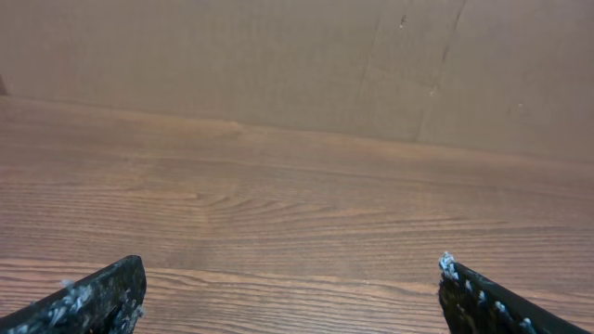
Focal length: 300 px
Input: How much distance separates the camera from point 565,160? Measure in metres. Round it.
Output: 0.68 m.
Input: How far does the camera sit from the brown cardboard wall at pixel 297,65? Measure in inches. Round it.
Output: 22 in.
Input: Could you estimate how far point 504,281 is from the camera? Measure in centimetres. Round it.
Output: 33 cm.
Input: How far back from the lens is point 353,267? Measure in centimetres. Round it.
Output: 32 cm.
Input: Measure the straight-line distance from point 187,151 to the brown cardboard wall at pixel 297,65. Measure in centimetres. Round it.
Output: 26 cm.
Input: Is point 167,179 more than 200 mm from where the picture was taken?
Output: Yes.
